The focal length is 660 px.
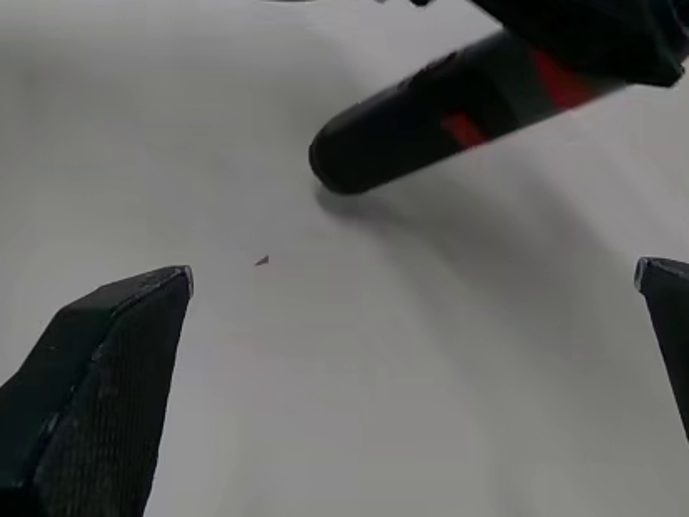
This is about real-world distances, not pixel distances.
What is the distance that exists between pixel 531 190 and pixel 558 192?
1.5 cm

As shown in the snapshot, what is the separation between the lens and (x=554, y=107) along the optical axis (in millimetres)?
205

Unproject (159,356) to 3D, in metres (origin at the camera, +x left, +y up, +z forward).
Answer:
(0.025, -0.013, 0.090)

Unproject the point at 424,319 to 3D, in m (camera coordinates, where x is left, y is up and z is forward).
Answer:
(-0.032, -0.024, 0.264)

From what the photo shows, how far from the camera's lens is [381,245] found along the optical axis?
0.927 feet

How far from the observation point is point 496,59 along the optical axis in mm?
207

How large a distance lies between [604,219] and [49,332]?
11.50 inches

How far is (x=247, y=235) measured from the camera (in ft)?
0.899

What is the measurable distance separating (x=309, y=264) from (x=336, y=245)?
0.050 ft

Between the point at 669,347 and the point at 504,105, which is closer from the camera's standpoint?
the point at 669,347

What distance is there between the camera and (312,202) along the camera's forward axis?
289 mm

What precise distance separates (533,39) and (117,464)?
0.511ft

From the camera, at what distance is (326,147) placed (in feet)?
0.889

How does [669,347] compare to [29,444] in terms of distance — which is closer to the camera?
[29,444]

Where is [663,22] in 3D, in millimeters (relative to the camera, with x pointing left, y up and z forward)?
(-80, 60, 161)

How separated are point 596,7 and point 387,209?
0.470 ft

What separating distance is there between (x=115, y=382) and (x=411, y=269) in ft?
0.693

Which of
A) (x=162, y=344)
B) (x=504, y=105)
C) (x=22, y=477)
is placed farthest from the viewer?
(x=504, y=105)

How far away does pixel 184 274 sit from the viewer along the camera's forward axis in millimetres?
100

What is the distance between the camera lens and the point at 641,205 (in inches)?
12.99

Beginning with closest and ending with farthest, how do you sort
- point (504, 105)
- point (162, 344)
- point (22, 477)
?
point (22, 477)
point (162, 344)
point (504, 105)

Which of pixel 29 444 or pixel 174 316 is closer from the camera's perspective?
pixel 29 444

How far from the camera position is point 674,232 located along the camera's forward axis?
0.323 metres
